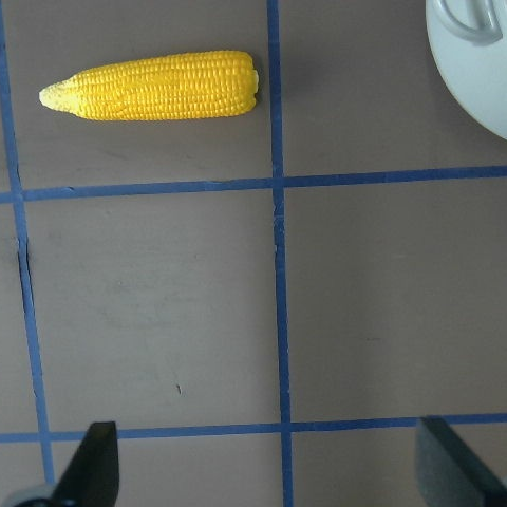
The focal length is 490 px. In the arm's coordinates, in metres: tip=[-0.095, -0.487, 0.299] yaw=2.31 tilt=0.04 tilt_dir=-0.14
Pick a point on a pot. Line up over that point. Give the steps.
Pot: at (494, 48)
Where the gripper would land: (247, 275)
Offset right in the image: about 0.163 m
Offset up in the image: about 0.172 m
Image right, in the arm's axes = (cos(yaw), sin(yaw)) = (cos(2.31), sin(2.31)) = (-0.674, 0.739)
Image up, in the arm's axes = (-sin(yaw), cos(yaw)) = (-0.739, -0.674)
Move = offset right * image right + offset up * image up = 0.163 * (-0.674, 0.739) + 0.172 * (-0.739, -0.674) = (-0.237, 0.005) m
Target = tip + move = (-0.095, -0.487) + (-0.237, 0.005) = (-0.332, -0.482) m
Distance to move = sqrt((-0.237)^2 + 0.005^2) = 0.237 m
Lined up before moving (within 0.02 m)? 0.237 >= 0.02, so no
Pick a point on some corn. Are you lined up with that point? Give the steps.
Corn: at (213, 83)
Where the gripper would land: (247, 275)
Offset right in the image: about -0.027 m
Offset up in the image: about 0.162 m
Image right, in the arm's axes = (cos(yaw), sin(yaw)) = (cos(2.31), sin(2.31)) = (-0.674, 0.739)
Image up, in the arm's axes = (-sin(yaw), cos(yaw)) = (-0.739, -0.674)
Move = offset right * image right + offset up * image up = -0.027 * (-0.674, 0.739) + 0.162 * (-0.739, -0.674) = (-0.102, -0.129) m
Target = tip + move = (-0.095, -0.487) + (-0.102, -0.129) = (-0.197, -0.616) m
Distance to move = sqrt((-0.102)^2 + (-0.129)^2) = 0.164 m
Lined up (within 0.02 m)? 0.164 >= 0.02, so no
